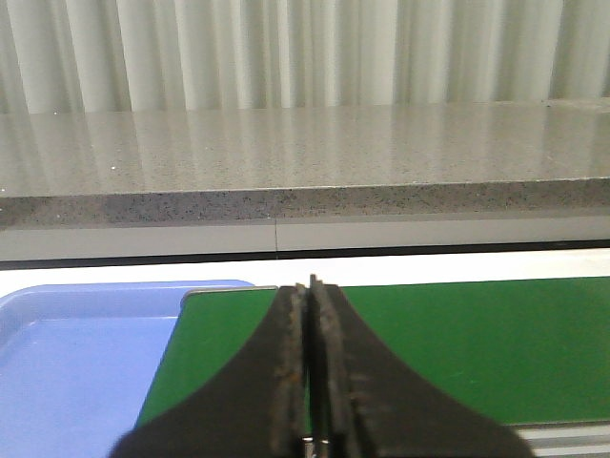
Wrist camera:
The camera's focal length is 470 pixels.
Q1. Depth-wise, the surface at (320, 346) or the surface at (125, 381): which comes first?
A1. surface at (320, 346)

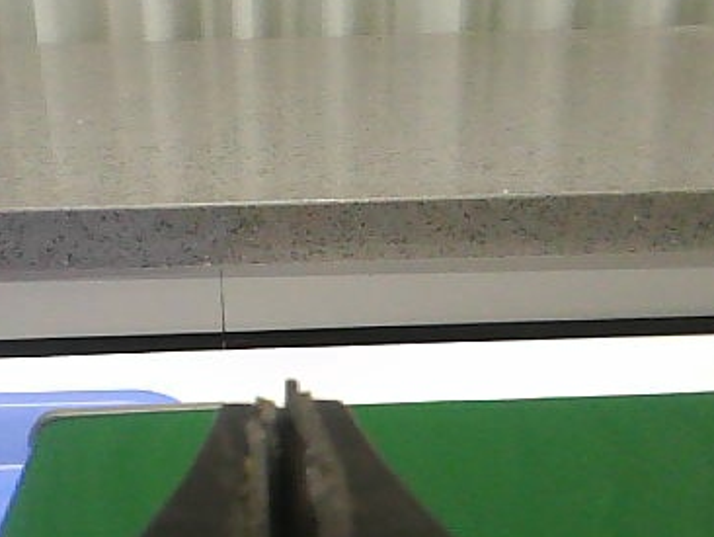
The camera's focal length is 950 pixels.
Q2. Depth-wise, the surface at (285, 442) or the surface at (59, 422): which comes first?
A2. surface at (285, 442)

